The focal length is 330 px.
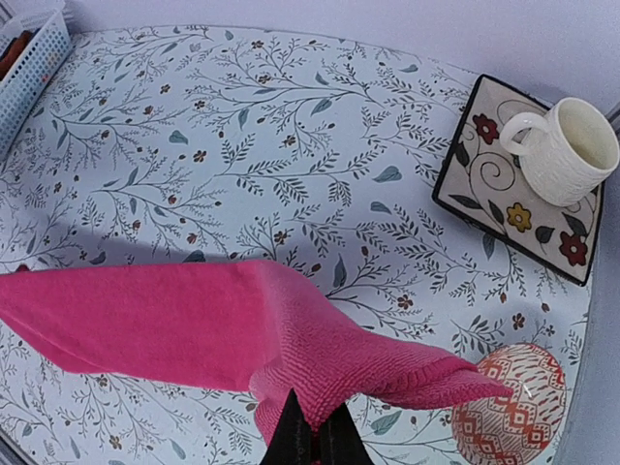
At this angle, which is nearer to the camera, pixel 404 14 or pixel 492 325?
pixel 492 325

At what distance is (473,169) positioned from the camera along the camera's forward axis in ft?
1.074

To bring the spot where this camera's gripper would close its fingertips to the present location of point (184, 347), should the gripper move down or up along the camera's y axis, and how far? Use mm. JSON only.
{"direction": "down", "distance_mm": 60}

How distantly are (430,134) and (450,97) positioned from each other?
7.0cm

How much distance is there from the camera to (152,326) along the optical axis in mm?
291

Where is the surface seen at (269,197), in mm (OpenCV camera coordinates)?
(-44, -35, 345)

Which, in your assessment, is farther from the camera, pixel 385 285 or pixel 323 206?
pixel 323 206

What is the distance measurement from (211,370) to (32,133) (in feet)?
1.696

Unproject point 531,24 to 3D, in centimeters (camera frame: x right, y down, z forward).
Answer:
(25.7, -24.0, 27.4)

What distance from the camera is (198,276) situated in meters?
0.311

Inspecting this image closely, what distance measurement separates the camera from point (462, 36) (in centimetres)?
33.6

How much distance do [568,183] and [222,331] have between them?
0.377m

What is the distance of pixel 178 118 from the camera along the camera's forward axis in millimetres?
388

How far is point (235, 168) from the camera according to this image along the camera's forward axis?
35.9 cm

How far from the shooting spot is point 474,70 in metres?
0.379

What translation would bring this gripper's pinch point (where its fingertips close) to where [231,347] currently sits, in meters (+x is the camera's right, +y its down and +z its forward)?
(-0.077, 0.058, 0.198)

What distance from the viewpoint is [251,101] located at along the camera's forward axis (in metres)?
0.386

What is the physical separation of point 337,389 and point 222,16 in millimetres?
524

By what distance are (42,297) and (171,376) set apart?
17.5cm

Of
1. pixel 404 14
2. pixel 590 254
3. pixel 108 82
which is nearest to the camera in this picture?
pixel 590 254

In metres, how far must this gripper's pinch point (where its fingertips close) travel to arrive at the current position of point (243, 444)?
0.246

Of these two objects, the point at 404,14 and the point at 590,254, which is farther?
the point at 404,14

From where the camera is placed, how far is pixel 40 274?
0.283 metres

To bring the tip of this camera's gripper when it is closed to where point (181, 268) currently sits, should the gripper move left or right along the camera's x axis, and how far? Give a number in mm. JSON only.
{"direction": "left", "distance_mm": 132}

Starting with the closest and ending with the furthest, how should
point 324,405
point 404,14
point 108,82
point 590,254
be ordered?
1. point 324,405
2. point 590,254
3. point 404,14
4. point 108,82

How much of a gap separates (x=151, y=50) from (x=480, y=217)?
1.744 ft

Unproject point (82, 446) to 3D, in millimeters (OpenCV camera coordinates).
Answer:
(-274, 258, 270)
